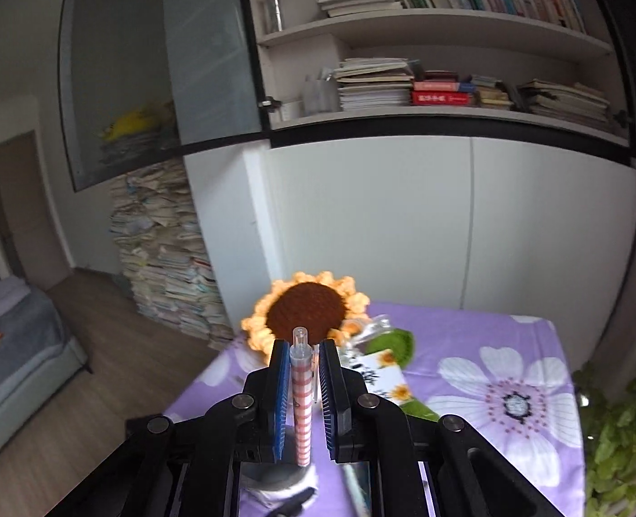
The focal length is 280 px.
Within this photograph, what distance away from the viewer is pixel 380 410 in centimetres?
7.2

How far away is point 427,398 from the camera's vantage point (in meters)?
0.317

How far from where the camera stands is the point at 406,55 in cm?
69.8

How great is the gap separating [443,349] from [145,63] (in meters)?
0.729

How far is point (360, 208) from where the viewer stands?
0.675 meters

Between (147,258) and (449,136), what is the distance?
136.0cm

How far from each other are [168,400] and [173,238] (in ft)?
2.225

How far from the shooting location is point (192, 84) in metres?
0.463

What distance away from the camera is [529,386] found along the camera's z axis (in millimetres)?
284

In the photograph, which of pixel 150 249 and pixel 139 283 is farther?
pixel 139 283

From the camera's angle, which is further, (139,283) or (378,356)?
(139,283)

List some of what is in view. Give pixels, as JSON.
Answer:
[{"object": "red-and-white checked pen", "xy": [302, 400]}]

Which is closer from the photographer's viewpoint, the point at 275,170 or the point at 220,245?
the point at 275,170

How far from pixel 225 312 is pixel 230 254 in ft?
1.180

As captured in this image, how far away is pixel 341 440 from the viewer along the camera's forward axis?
0.066 m

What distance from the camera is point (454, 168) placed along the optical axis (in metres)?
0.545

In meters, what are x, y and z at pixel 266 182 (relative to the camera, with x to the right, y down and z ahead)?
(-0.139, -0.210, 0.735)

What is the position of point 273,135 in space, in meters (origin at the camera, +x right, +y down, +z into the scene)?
(-0.115, -0.331, 0.690)
